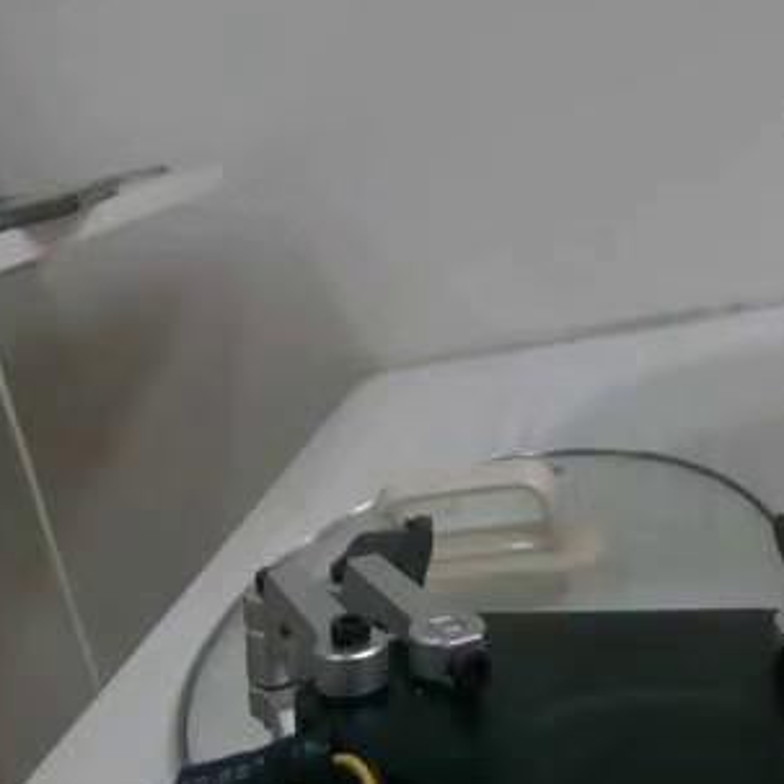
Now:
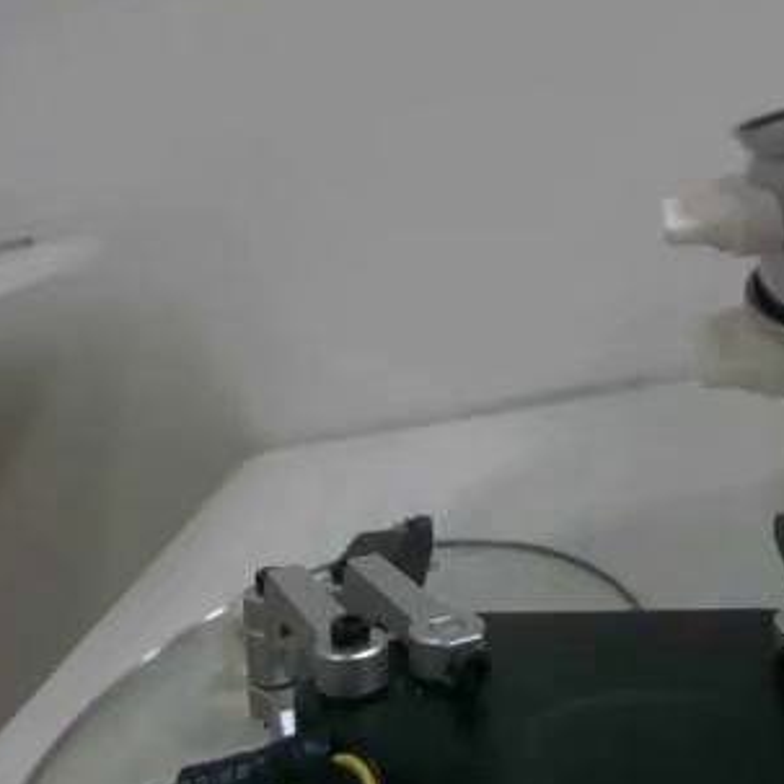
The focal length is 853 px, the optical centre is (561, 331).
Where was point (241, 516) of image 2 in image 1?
[368, 429]
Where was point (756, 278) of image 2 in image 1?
out of view
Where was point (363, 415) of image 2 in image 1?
[475, 338]
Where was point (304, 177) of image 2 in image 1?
[417, 105]
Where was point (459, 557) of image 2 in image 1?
[578, 466]
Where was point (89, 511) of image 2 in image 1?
[221, 429]
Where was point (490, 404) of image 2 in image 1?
[598, 328]
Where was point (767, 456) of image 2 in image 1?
out of view
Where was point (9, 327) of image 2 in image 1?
[146, 256]
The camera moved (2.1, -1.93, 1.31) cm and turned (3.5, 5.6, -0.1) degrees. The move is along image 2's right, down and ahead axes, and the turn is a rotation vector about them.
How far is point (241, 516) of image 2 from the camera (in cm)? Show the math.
Same point in image 1: (368, 429)
Lens distortion: small
Corrected for the turn = (368, 429) rotated by (-3.5, -5.6, 0.1) degrees = (276, 485)
Parallax in x = 276 - 241 = 35 px
Pixels from centre = 276 - 561 = -285 px
Depth = (focal length × move right - pixels from centre × move ahead) / parallax = (853 × 2.1 - (-285) × 1.31) / 35 = (1791.3 - (-373.35)) / 35 = 2164.65 / 35 = 61.8 cm
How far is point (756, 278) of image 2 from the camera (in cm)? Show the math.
Same point in image 1: out of view, so can't triangulate
Depth by eye ≈ 38.3 cm
